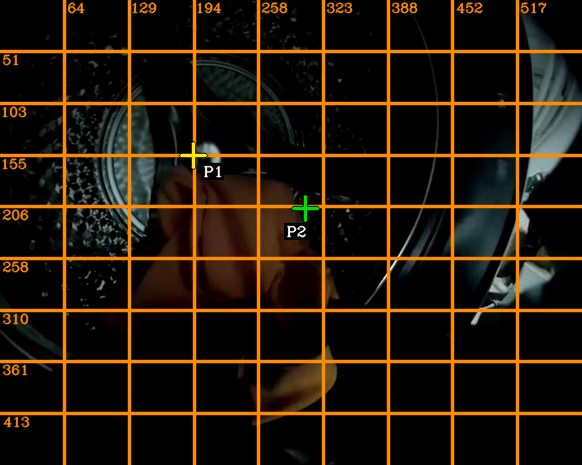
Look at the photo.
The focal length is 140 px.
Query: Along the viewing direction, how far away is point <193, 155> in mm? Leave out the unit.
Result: 281
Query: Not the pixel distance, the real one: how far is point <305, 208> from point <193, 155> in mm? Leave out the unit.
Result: 304
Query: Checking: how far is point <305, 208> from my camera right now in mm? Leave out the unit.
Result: 343
